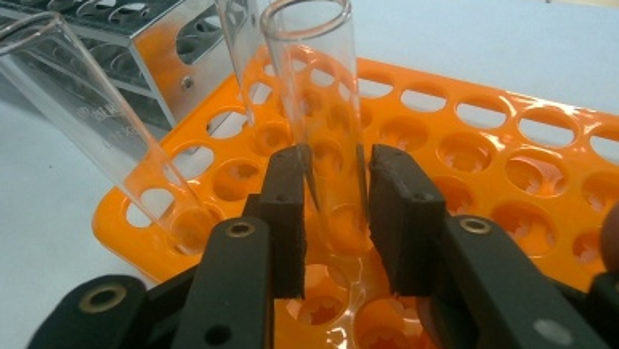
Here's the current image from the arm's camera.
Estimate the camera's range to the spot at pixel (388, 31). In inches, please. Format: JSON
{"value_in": 10.4}

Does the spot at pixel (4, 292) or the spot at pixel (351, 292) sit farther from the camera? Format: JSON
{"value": "spot at pixel (4, 292)"}

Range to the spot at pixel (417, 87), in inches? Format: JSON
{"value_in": 5.8}

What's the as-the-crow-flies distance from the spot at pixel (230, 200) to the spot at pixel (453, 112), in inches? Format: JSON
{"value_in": 3.5}

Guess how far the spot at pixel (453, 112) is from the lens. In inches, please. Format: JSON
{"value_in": 5.3}

